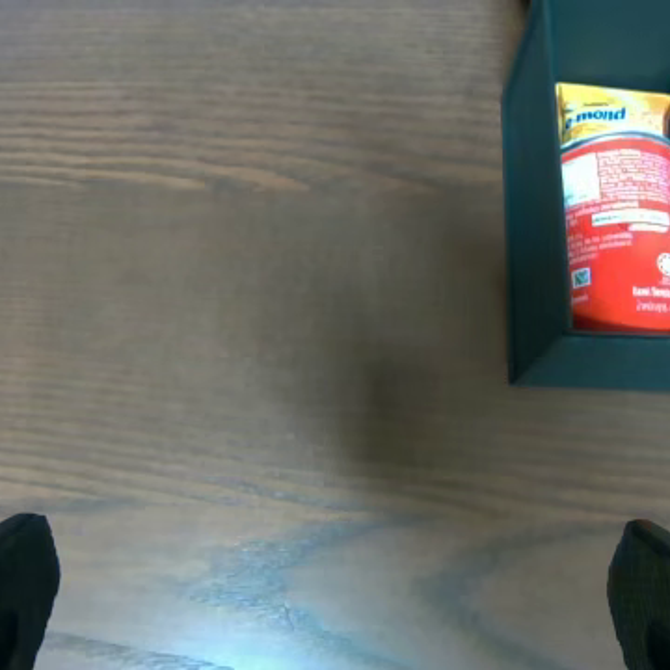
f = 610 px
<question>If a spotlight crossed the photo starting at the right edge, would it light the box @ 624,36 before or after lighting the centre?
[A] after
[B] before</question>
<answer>B</answer>
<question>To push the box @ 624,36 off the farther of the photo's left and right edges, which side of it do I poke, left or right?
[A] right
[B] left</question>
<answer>A</answer>
